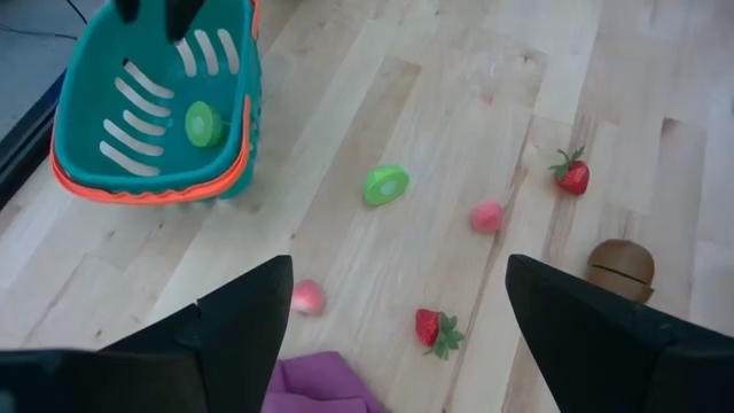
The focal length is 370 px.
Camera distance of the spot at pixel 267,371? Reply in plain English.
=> From where the picture was taken, the spot at pixel 267,371 is about 8.7 cm away.
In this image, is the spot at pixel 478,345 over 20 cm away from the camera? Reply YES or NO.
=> YES
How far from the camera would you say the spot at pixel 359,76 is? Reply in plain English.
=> The z-distance from the camera to the spot at pixel 359,76 is 45.1 cm.
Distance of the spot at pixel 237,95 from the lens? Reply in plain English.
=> The distance between the lens and the spot at pixel 237,95 is 31.4 cm.
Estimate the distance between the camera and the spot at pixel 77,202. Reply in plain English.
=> The distance from the camera to the spot at pixel 77,202 is 39.2 cm.
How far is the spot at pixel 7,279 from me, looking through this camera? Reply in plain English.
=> The camera is separated from the spot at pixel 7,279 by 36.2 cm.
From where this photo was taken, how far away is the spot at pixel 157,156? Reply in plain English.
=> The spot at pixel 157,156 sits 40.6 cm from the camera.
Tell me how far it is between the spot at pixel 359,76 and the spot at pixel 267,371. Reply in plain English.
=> The spot at pixel 359,76 and the spot at pixel 267,371 are 41.6 cm apart.
